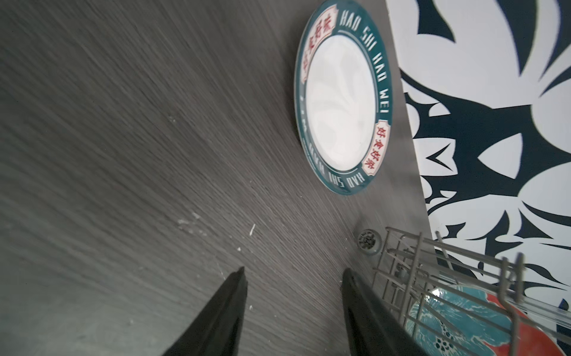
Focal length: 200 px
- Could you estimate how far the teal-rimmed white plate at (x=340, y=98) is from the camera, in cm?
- 23.8 centimetres
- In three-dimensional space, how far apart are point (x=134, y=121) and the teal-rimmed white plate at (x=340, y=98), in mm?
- 201 millimetres
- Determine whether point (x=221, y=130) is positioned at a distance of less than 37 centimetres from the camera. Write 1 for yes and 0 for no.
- 1
